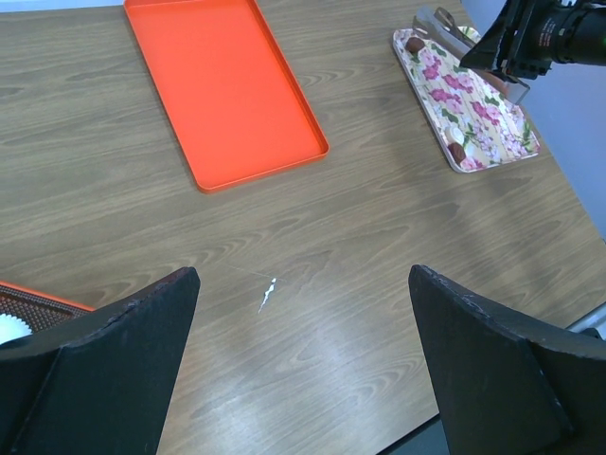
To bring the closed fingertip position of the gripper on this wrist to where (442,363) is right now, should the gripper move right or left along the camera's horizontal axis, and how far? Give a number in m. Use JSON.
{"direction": "right", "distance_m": 0.045}

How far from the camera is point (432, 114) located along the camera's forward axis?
64.3cm

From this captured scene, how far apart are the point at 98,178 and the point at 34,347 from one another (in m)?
0.441

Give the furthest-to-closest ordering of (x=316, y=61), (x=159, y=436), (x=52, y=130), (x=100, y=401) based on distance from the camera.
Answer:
1. (x=316, y=61)
2. (x=52, y=130)
3. (x=159, y=436)
4. (x=100, y=401)

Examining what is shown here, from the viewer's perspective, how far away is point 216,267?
0.460m

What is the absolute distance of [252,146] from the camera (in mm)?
527

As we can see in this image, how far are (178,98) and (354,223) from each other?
1.001 feet

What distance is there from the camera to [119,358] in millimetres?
88

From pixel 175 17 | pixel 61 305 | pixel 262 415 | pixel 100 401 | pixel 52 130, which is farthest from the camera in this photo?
pixel 175 17

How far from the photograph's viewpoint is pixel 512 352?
76 millimetres

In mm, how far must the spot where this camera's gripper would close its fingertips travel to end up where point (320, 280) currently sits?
349

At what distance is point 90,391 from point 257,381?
15.11 inches

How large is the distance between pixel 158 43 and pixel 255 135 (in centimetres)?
19.5

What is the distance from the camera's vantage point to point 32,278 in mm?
398

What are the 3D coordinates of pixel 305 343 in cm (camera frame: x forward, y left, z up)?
(46.2, 0.1, -14.1)

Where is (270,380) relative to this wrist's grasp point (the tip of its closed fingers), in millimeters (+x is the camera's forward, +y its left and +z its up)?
(287, 41, -160)

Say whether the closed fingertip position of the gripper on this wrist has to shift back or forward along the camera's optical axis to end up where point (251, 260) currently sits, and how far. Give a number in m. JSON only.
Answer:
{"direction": "forward", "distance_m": 0.326}

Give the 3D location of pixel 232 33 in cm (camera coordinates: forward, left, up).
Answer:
(57.9, 11.6, 31.0)

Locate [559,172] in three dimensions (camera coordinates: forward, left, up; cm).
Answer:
(70.4, -48.6, 11.0)

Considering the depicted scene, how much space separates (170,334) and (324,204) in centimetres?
42.4

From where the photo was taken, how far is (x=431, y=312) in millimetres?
125

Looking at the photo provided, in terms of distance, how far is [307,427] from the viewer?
43.1 centimetres

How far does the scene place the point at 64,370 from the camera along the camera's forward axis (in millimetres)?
68

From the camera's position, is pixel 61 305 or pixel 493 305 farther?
pixel 61 305

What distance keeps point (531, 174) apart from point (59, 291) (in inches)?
29.97

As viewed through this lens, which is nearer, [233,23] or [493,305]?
[493,305]
